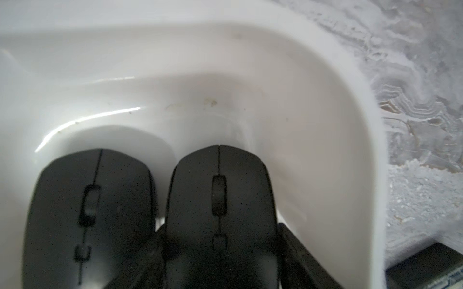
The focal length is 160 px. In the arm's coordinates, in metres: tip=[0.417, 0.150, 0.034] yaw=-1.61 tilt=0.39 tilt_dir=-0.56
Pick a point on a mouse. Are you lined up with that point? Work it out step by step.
Mouse: pixel (201, 233)
Spot straight below the gripper: (220, 217)
Error right in the picture ≈ -0.014 m
Error up in the picture ≈ 0.010 m, after correcting for the viewing angle (in raw pixels, the point is below the landing spot)
Picture right, in the arm's axes = (cos(yaw), sin(yaw)) = (cos(-1.61), sin(-1.61)) = (-0.039, -0.999)
Picture up, in the arm's axes = (-sin(yaw), cos(yaw)) = (0.999, -0.039)
Move = error right × picture right + error up × picture up = -0.014 × (-0.039, -0.999) + 0.010 × (0.999, -0.039) = (0.011, 0.014) m
Goal = tip + move = (0.417, 0.150) + (0.011, 0.014) = (0.428, 0.164) m
Distance to move = √(0.011² + 0.014²) = 0.018 m
Lined up (within 0.02 m)? 0.018 < 0.02, so yes
